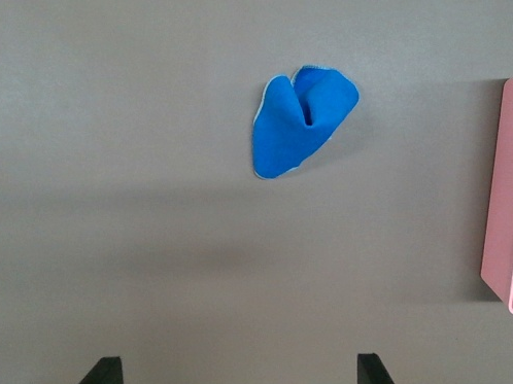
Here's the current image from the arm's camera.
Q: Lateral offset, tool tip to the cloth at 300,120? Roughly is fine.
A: 5 cm to the right
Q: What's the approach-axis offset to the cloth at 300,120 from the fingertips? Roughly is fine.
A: about 34 cm
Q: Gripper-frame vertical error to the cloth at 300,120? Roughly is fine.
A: 14 cm up
